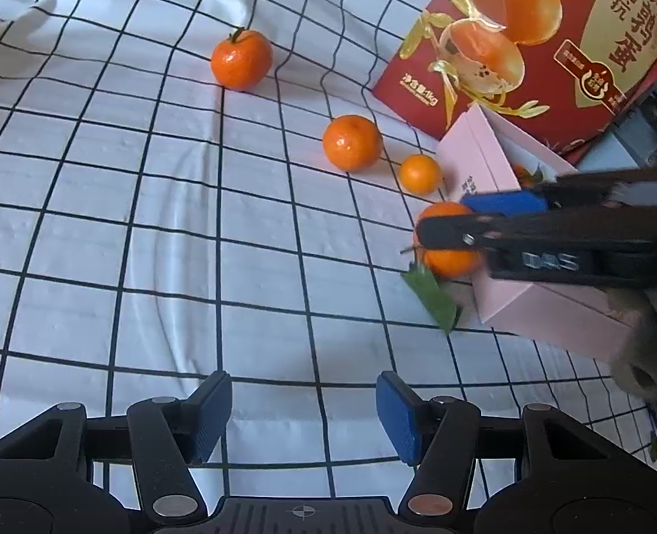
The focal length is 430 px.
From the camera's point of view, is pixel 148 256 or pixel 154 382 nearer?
pixel 154 382

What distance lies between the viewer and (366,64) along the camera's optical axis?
1.316 ft

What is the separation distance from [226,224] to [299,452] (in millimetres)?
126

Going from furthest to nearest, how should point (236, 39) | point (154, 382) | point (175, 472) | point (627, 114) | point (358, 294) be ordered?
point (627, 114)
point (236, 39)
point (358, 294)
point (154, 382)
point (175, 472)

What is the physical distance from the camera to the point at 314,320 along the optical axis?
221mm

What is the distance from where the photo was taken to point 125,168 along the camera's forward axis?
0.222 m

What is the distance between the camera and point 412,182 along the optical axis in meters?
0.323

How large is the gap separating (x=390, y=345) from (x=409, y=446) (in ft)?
0.443

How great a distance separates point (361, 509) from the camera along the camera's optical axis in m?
0.060

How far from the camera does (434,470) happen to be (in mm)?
72

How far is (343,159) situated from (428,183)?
2.83 inches

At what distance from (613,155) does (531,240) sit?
1.357ft

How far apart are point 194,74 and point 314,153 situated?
0.384 ft

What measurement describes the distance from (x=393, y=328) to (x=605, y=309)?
0.174 meters

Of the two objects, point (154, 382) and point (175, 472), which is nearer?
point (175, 472)

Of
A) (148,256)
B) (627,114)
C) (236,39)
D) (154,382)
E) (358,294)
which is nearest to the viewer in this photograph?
(154,382)

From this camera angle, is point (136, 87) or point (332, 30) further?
point (332, 30)

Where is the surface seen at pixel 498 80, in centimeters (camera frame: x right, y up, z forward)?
(16.2, 17.5, 36.0)

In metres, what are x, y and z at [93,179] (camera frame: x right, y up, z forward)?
(-0.126, 0.048, 0.207)

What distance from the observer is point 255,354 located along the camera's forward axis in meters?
0.194

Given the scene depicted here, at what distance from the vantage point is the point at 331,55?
0.376 meters

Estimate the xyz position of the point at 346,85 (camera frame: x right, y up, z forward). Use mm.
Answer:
(20, 179, 402)

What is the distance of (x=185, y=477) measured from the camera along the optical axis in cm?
6.6
